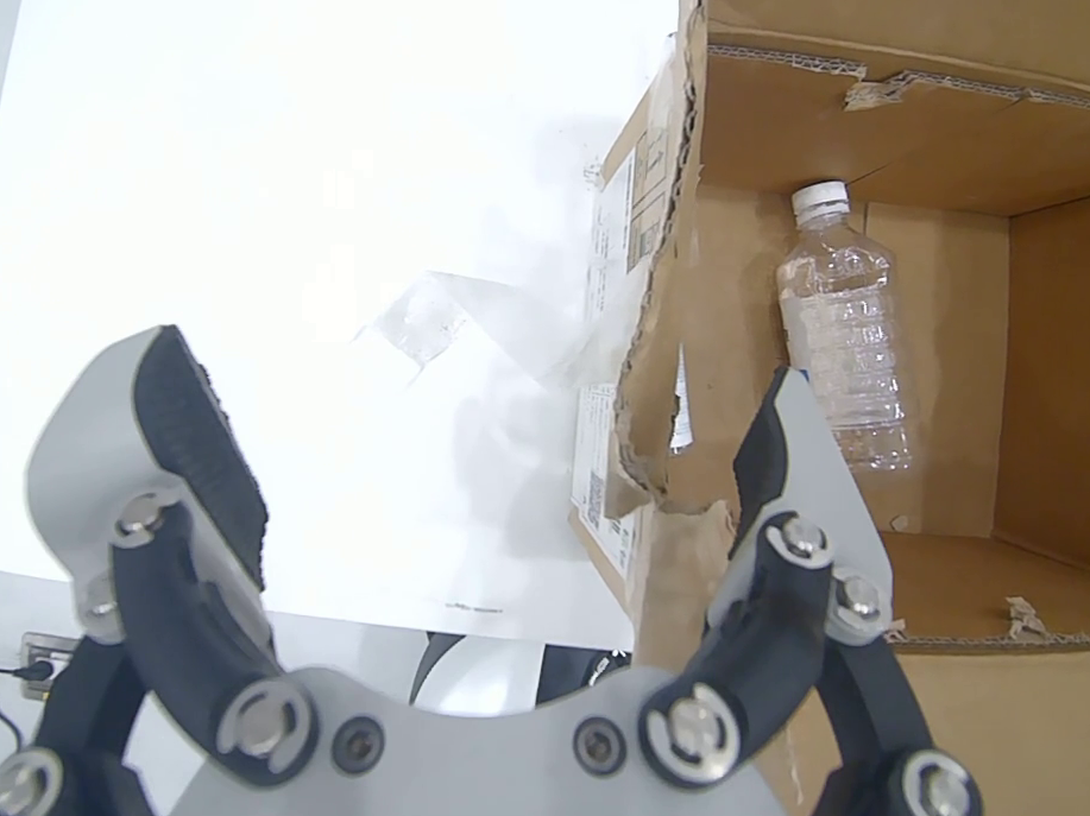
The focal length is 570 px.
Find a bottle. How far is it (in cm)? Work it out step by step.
Pixel: (836, 276)
Edge pixels: (824, 182), (859, 470)
Span in the image = sqrt((859 - 824)^2 + (470 - 182)^2) = 290 px
Physical span ≈ 18.0 cm
Distance from the camera = focal length * physical span / span in the image = 570 * 18.0 / 290 = 35.4 cm
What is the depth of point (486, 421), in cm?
37.2
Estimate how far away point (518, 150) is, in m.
0.376
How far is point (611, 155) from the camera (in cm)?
36.1
